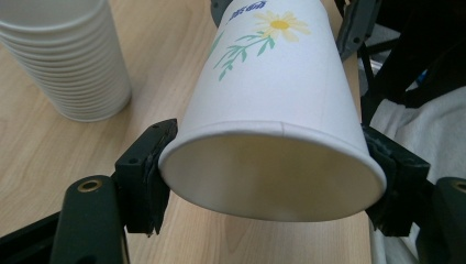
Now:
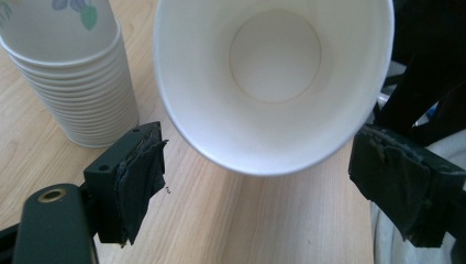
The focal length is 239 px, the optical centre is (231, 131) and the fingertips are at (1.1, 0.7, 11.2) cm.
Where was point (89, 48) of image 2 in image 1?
[73, 11]
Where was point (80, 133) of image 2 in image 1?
[71, 107]
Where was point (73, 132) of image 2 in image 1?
[63, 106]
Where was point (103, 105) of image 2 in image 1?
[94, 75]
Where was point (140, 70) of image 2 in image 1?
[128, 40]
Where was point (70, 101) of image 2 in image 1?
[59, 72]
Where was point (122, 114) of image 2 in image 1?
[113, 86]
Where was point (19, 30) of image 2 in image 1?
out of view
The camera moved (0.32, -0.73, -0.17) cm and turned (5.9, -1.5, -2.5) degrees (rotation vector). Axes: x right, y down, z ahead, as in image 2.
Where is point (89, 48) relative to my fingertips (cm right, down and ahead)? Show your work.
Match in image 1: (73, 11)
Lens distortion: small
With the camera's turn undone = (73, 11) rotated by (-5.9, 1.5, 2.5) degrees = (93, 36)
Disparity in y = 36 - 48 = -12 px
Pixels from centre = 36 - 131 = -95 px
Depth = (focal length × move down - pixels from centre × move ahead) / disparity = (239 × (-0.73) - (-95) × (-0.17)) / (-12) = (-174.47 - 16.15) / (-12) = -190.62 / (-12) = 15.9 cm
Right of the camera = (x - centre x) × depth / focal length = (89 - 231) × 15.9 / 239 = -9.4 cm
Down from the camera = (y - centre y) × depth / focal length = (48 - 131) × 15.9 / 239 = -5.5 cm
Offset = (right, down, depth) - fingertips = (-9.4, -5.5, 15.9) - (1.1, 0.7, 11.2) = (-10.5, -6.2, 4.7) cm
Between the fingers? no
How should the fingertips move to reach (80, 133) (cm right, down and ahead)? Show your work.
Match in image 1: (71, 107)
Lens distortion: small
With the camera's turn undone = (71, 107) rotated by (-5.9, 1.5, 2.5) degrees = (82, 125)
Disparity in y = 125 - 133 = -8 px, too small to triangulate
Estimated depth ≈ 20.8 cm
Right of the camera ≈ -13.3 cm
Down from the camera ≈ 0.2 cm
Offset = (right, down, depth) - fingertips = (-13.3, 0.2, 20.8) - (1.1, 0.7, 11.2) = (-14.4, -0.5, 9.6) cm
Between the fingers? no
